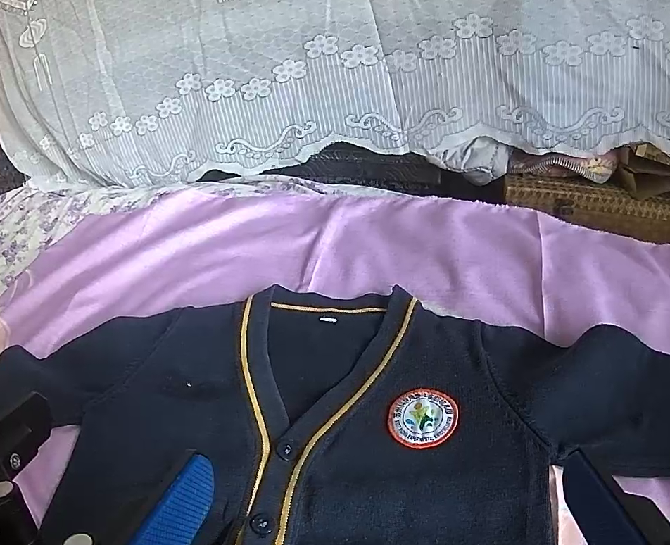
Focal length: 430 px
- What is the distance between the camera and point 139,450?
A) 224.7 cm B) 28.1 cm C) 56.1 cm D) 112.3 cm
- B
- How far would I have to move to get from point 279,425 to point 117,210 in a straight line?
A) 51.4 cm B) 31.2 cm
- A
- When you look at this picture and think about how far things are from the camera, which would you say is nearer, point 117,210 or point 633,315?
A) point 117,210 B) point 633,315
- B
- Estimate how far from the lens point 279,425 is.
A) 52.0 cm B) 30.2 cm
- B
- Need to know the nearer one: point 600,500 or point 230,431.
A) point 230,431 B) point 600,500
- B
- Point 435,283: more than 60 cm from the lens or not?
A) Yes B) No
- B
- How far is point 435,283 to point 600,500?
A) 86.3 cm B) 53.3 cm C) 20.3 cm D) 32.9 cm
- D
